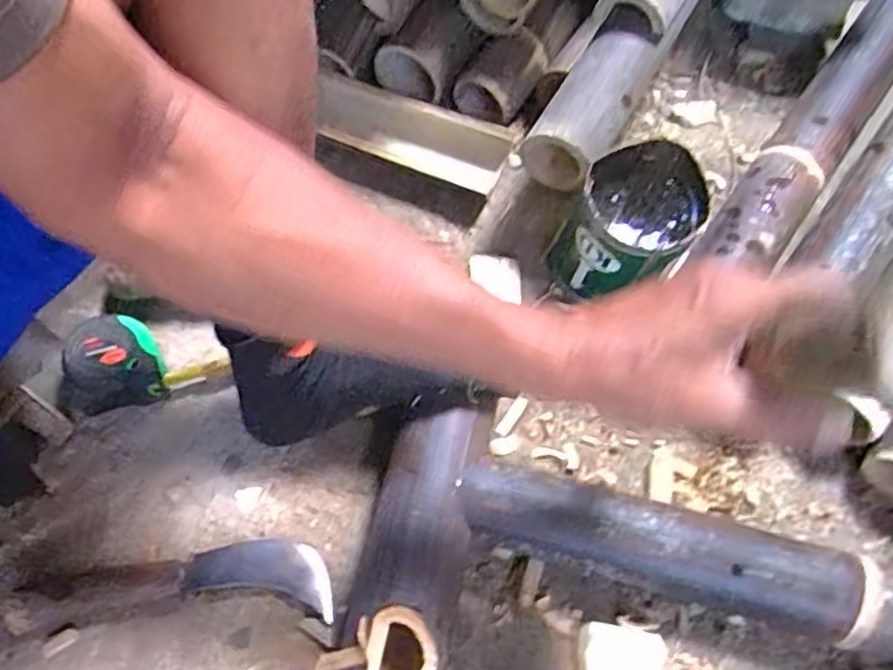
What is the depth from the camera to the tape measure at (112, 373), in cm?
59.2
